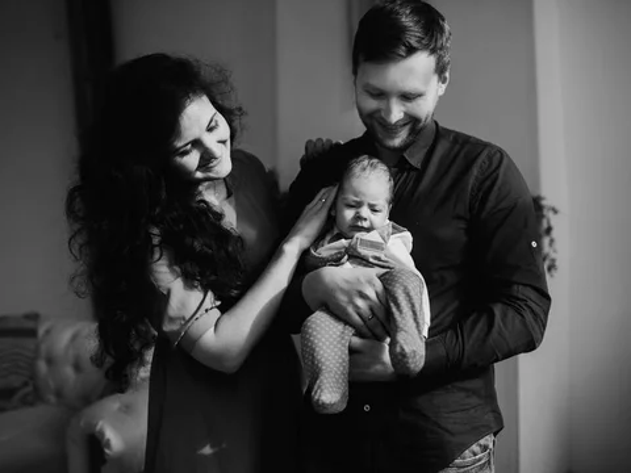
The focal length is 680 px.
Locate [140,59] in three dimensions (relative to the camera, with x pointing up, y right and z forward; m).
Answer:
(0.36, -0.35, 1.37)

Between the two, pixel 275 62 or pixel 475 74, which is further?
pixel 275 62

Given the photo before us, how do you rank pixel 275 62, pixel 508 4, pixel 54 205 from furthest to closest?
pixel 54 205 → pixel 275 62 → pixel 508 4

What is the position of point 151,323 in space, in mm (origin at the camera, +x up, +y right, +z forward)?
(-176, -328, 1374)

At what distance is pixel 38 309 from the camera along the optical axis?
4.21m

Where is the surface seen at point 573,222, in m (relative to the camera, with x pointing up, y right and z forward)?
(0.05, 0.94, 2.44)

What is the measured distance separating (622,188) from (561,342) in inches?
24.0

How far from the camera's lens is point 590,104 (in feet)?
7.60

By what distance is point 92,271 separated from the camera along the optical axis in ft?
4.60

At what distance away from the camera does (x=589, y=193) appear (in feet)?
7.82

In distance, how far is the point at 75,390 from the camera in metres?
3.53

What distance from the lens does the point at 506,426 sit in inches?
95.4

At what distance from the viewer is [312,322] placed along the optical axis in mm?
1209

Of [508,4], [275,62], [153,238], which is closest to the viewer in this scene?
[153,238]

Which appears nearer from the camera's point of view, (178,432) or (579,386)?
(178,432)

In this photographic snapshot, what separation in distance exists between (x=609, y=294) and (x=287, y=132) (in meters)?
1.39

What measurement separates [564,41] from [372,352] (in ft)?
5.28

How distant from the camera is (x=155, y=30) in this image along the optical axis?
3580mm

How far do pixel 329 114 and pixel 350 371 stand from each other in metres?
1.57

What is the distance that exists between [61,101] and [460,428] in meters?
3.59

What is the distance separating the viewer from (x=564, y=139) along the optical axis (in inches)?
94.3

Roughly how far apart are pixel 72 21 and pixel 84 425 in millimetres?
2340

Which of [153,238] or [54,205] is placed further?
[54,205]
